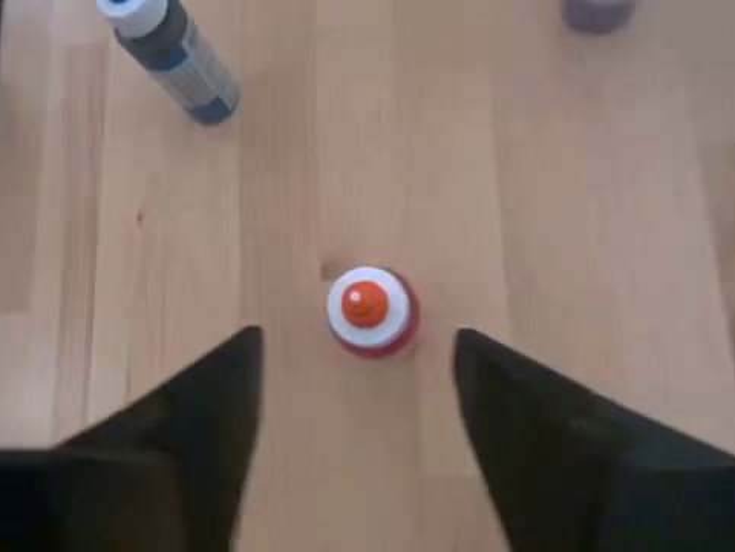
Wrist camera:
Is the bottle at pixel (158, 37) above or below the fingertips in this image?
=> above
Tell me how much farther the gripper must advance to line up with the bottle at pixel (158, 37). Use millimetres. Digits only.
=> 156
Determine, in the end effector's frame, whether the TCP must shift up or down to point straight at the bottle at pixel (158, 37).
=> up
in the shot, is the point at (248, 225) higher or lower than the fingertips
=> higher
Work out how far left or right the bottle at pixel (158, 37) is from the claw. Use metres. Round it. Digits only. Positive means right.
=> -0.08
